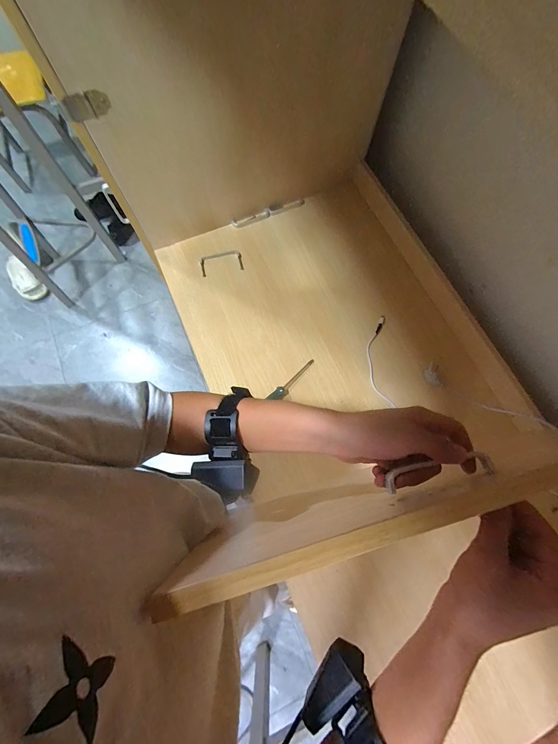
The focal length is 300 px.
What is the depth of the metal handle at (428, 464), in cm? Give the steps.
Opposite edges: (384, 482), (491, 460)
Real size: about 9.9 cm
Size in pixels = sqrt((491 - 384)^2 + (482 - 460)^2) = 109 px
Depth = focal length * real size / size in pixels = 300 * 9.9 / 109 = 27.2 cm
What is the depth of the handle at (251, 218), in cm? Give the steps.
Opposite edges: (232, 226), (270, 211)
Real size: about 10.8 cm
Size in pixels = sqrt((270 - 232)^2 + (226 - 211)^2) = 41 px
Depth = focal length * real size / size in pixels = 300 * 10.8 / 41 = 79.0 cm
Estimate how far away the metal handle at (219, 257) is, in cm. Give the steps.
Opposite edges: (199, 267), (242, 260)
Real size: about 11.0 cm
Size in pixels = sqrt((242 - 199)^2 + (267 - 260)^2) = 44 px
Depth = focal length * real size / size in pixels = 300 * 11.0 / 44 = 75.0 cm
